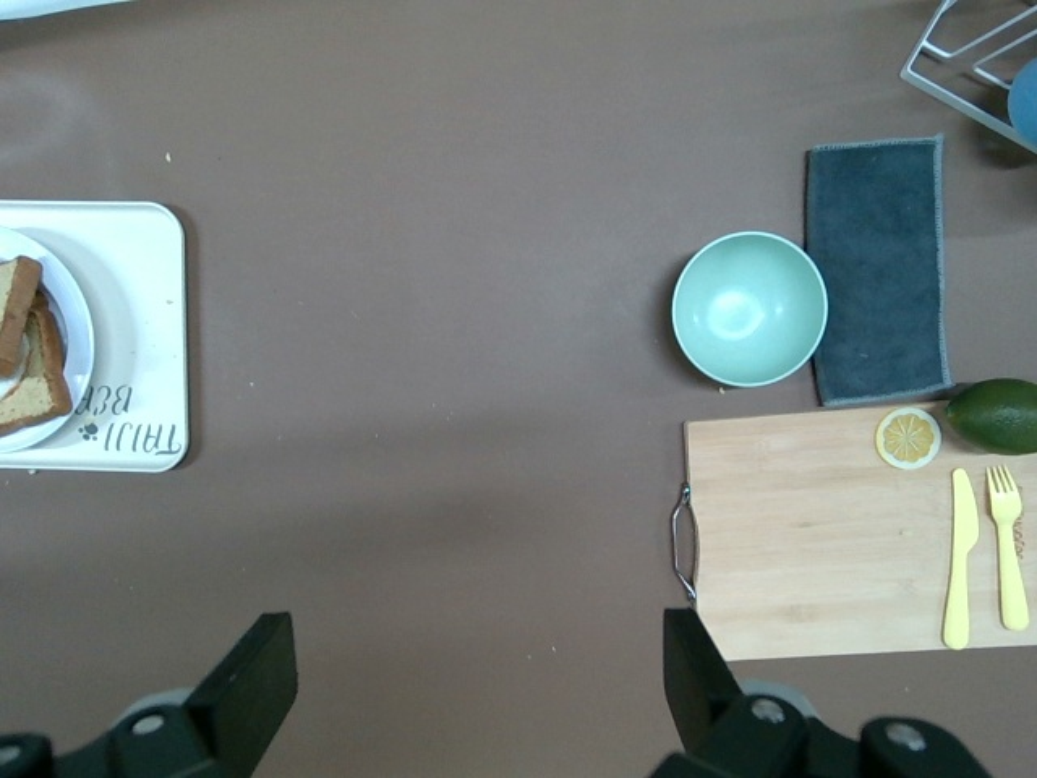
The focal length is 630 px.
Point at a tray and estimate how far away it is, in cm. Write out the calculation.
Position in the image: (120, 250)
Edges: (94, 203), (94, 469)
Apparent size = 469 - 203 = 266 px
True size ≈ 26.6 cm
Distance from the camera = focal length × true size / apparent size = 630 × 26.6 / 266 = 63.0 cm
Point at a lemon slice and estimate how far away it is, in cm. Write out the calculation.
Position in the image: (909, 438)
Edges: (875, 438), (940, 438)
Apparent size = 940 - 875 = 65 px
True size ≈ 5.9 cm
Distance from the camera = focal length × true size / apparent size = 630 × 5.9 / 65 = 57.2 cm
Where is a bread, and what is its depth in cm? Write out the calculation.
Position in the image: (20, 274)
Edges: (21, 256), (21, 362)
Apparent size = 362 - 256 = 106 px
True size ≈ 10.0 cm
Distance from the camera = focal length × true size / apparent size = 630 × 10.0 / 106 = 59.4 cm
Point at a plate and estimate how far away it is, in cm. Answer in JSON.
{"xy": [62, 292], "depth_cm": 61.7}
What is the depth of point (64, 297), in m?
0.617
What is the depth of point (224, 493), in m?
0.629
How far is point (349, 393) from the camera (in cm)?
61.4
